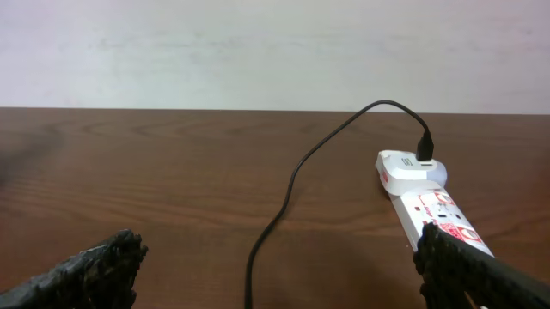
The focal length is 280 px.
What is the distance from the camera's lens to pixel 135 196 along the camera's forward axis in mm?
380

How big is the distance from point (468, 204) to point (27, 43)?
852 mm

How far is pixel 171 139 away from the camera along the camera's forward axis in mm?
516

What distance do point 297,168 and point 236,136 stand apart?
0.531ft

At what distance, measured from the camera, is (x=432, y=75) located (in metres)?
0.56

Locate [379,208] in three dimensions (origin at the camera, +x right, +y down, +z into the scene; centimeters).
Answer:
(13.2, 6.8, 34.4)

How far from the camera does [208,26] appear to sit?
542mm

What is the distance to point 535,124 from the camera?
0.52 meters

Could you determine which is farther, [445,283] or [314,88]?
[314,88]

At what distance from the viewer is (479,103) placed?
1.913 feet

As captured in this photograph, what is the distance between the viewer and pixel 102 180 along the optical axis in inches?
16.29

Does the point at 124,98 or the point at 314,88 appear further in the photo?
the point at 124,98

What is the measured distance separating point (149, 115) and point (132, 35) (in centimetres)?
16.5

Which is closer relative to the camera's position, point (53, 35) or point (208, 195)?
point (208, 195)

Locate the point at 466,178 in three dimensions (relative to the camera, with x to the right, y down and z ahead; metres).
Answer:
(0.272, 0.036, 0.389)

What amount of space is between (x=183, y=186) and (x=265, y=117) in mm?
257

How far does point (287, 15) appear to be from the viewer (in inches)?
20.56

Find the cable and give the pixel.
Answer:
[250, 269]
